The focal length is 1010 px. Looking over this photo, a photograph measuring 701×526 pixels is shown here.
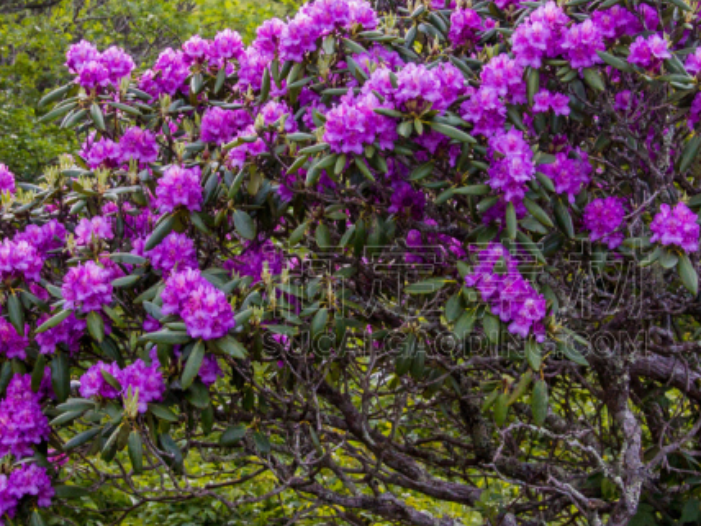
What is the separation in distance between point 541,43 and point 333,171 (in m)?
0.51

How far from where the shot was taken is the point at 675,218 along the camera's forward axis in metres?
2.11

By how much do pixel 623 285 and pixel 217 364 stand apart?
0.99 metres

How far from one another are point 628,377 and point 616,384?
1.4 inches

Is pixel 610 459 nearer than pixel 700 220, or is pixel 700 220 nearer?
pixel 700 220

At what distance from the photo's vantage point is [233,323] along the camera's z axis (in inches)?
80.6

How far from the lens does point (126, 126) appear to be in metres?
2.71

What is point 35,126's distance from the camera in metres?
6.06

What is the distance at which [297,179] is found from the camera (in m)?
2.23

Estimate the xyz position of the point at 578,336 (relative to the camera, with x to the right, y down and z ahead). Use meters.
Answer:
(0.50, 0.16, 2.16)

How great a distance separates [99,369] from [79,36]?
20.5 ft

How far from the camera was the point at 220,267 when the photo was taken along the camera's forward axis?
2.34 metres

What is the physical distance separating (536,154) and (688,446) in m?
1.06

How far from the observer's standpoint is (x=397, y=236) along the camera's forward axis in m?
2.37

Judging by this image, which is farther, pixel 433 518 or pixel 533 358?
pixel 433 518

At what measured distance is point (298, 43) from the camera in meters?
2.39

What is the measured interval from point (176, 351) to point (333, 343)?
371 millimetres

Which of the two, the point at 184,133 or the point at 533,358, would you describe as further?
the point at 184,133

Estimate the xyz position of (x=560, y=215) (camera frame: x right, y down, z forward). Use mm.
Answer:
(454, -103, 2144)

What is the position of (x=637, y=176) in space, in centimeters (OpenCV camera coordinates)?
(71, -21, 243)

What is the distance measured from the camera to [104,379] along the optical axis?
2079 millimetres
